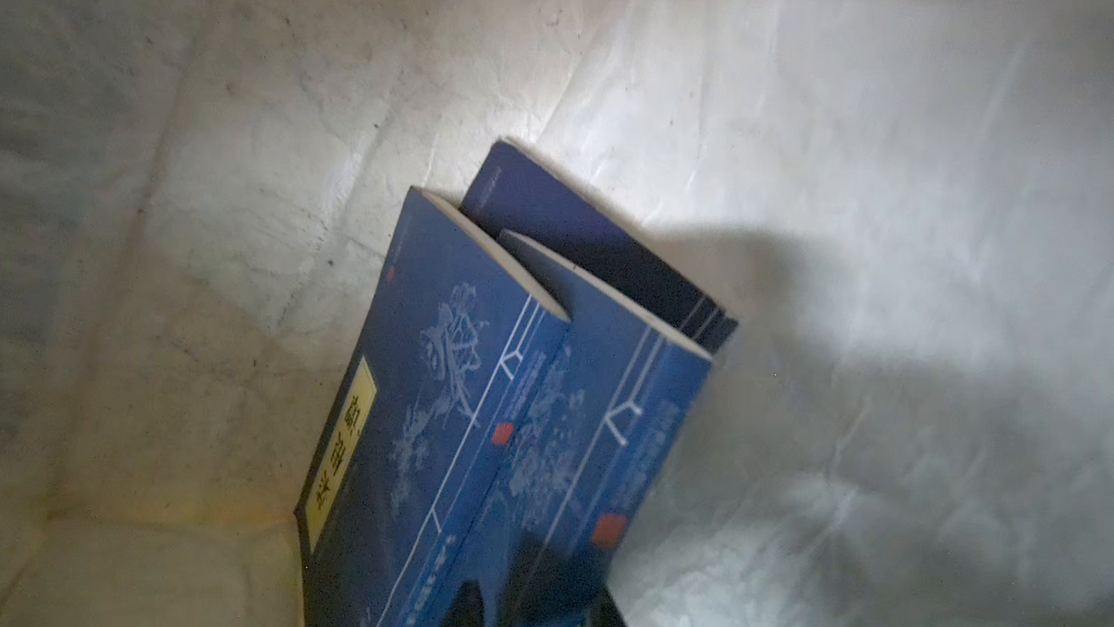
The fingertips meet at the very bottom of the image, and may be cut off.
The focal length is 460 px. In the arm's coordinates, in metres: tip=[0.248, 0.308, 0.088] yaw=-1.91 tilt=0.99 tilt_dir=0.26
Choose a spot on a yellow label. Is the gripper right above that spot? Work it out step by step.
Yellow label: at (350, 423)
Going straight down, the gripper lands at: (536, 614)
Error right in the image ≈ -0.106 m
Error up in the image ≈ 0.050 m
Image right, in the arm's axes = (cos(yaw), sin(yaw)) = (cos(-1.91), sin(-1.91)) = (-0.333, -0.943)
Image up, in the arm's axes = (-sin(yaw), cos(yaw)) = (0.943, -0.333)
Move = error right × image right + error up × image up = -0.106 × (-0.333, -0.943) + 0.050 × (0.943, -0.333) = (0.082, 0.083) m
Goal = tip + move = (0.248, 0.308) + (0.082, 0.083) = (0.330, 0.391) m
Length of the move = √(0.082² + 0.083²) = 0.117 m
Lined up (within 0.02 m)? 0.117 ≥ 0.02, so no
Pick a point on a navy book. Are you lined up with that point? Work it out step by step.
Navy book: at (518, 198)
Going straight down, the gripper lands at: (536, 614)
Error right in the image ≈ -0.023 m
Error up in the image ≈ 0.113 m
Image right, in the arm's axes = (cos(yaw), sin(yaw)) = (cos(-1.91), sin(-1.91)) = (-0.333, -0.943)
Image up, in the arm's axes = (-sin(yaw), cos(yaw)) = (0.943, -0.333)
Move = error right × image right + error up × image up = -0.023 × (-0.333, -0.943) + 0.113 × (0.943, -0.333) = (0.114, -0.016) m
Goal = tip + move = (0.248, 0.308) + (0.114, -0.016) = (0.362, 0.292) m
Length of the move = √(0.114² + (-0.016)²) = 0.115 m
Lined up (within 0.02 m)? 0.115 ≥ 0.02, so no
